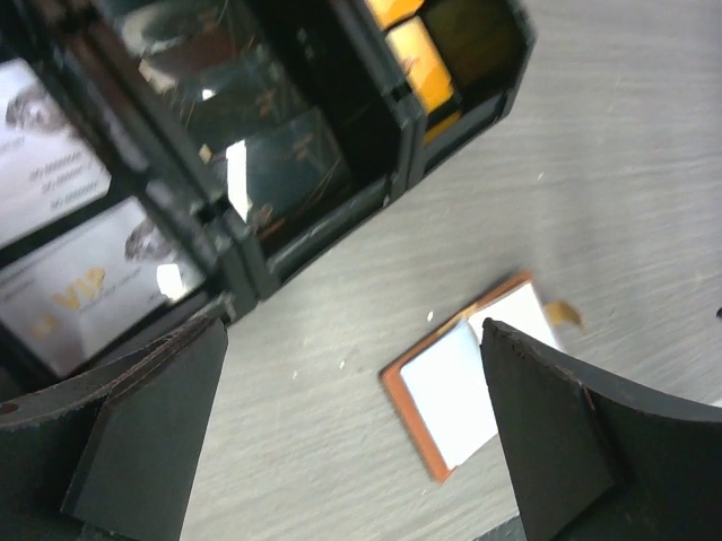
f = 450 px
[INFO] far object the holder at (x=451, y=390) vs the surface at (x=574, y=269): surface at (x=574, y=269)
[INFO] the holder at (x=451, y=390) / the surface at (x=480, y=124) distance (mm): 199
[INFO] the surface at (x=480, y=124) observed depth (mm): 324
[INFO] range to the surface at (x=61, y=43) (mm): 174
[INFO] farther item, the surface at (x=285, y=242) vs the surface at (x=690, y=84): surface at (x=690, y=84)
[INFO] further back: the surface at (x=270, y=243) or the surface at (x=79, y=469): surface at (x=270, y=243)
[INFO] the surface at (x=690, y=84) to the surface at (x=79, y=469) dist (mm): 676
[INFO] measured distance the surface at (x=270, y=243) to the surface at (x=285, y=242) (mm): 18
